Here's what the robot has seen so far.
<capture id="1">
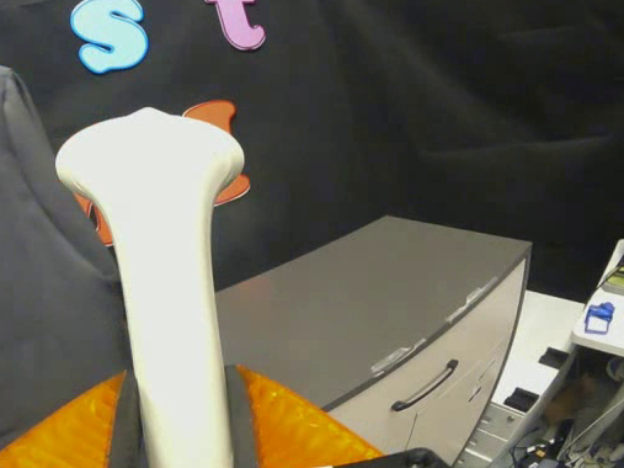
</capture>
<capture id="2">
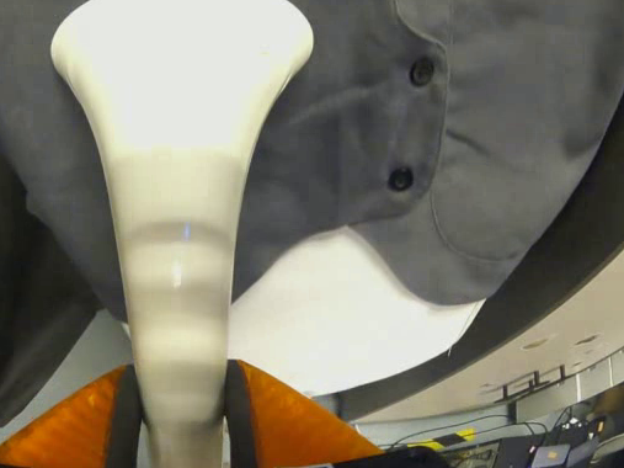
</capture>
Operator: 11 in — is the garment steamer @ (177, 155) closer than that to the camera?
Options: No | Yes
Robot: Yes
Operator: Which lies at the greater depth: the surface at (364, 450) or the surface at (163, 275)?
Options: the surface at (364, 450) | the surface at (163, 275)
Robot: the surface at (163, 275)
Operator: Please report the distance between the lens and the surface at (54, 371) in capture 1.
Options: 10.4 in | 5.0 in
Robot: 10.4 in
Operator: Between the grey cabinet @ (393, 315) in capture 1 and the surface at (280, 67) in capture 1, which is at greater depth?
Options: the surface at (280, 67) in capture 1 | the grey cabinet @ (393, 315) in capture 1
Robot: the surface at (280, 67) in capture 1
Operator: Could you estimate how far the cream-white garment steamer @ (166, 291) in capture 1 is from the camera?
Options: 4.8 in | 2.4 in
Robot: 4.8 in
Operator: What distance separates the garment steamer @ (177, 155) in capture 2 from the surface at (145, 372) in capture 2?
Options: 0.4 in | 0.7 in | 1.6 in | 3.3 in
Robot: 3.3 in
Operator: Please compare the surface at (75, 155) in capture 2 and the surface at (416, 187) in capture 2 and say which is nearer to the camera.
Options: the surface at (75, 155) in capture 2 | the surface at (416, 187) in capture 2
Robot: the surface at (75, 155) in capture 2
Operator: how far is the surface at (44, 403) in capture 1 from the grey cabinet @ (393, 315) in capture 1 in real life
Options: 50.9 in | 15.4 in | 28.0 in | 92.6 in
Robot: 15.4 in
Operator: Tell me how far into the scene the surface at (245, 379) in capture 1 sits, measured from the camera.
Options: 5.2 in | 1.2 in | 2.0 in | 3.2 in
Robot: 5.2 in
